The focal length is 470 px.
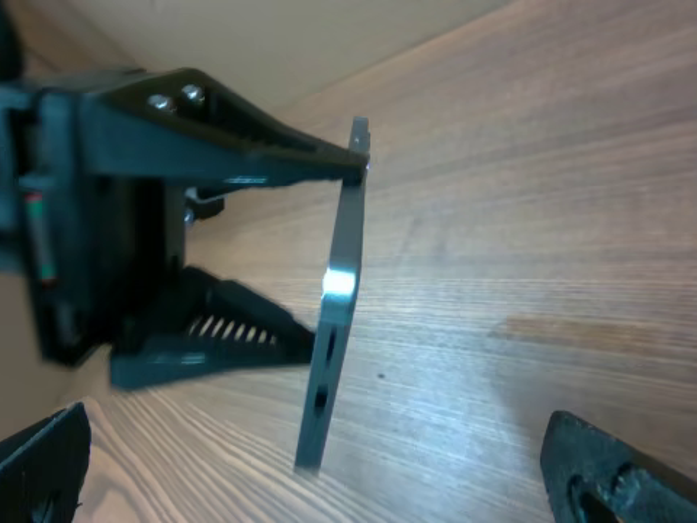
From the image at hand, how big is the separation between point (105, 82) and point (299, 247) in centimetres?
38.8

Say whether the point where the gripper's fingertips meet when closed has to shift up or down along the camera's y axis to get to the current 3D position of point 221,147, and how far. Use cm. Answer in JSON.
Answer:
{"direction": "up", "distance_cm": 6.6}

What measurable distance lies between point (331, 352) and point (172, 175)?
0.219 ft

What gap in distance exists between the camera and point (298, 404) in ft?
1.25

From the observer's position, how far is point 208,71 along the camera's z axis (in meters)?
0.79

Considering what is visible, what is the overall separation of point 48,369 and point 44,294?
725mm

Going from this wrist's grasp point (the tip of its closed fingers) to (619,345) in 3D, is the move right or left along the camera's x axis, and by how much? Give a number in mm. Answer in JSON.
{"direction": "right", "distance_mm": 148}

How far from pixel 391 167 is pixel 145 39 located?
561 mm

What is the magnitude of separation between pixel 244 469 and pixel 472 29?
503 mm

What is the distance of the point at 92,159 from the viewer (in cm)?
12.2

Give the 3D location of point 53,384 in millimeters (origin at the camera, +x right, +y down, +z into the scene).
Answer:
(-487, 202, 738)

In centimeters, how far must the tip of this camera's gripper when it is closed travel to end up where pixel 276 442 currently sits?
30.3

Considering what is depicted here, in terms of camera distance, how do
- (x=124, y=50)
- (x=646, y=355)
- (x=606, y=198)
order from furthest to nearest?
(x=124, y=50) > (x=606, y=198) > (x=646, y=355)

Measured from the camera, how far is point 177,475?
43.0cm

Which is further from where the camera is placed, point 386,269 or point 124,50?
point 124,50

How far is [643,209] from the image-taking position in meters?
0.29

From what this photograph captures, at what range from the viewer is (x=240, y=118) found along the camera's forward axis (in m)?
0.15

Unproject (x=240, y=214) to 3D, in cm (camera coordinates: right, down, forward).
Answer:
(-15.7, -6.8, 67.0)

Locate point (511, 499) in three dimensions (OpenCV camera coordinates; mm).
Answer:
(83, 122, 246)

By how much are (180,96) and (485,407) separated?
236mm

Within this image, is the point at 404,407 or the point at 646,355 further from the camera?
the point at 404,407

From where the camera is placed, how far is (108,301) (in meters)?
0.16

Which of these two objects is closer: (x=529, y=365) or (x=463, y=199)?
(x=529, y=365)

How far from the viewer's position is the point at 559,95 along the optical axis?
385 mm

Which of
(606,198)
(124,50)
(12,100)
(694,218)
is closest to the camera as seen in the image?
(12,100)

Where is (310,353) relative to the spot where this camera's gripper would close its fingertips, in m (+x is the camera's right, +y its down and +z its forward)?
(-0.008, -0.001, 0.079)

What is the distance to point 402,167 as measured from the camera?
18.48 inches
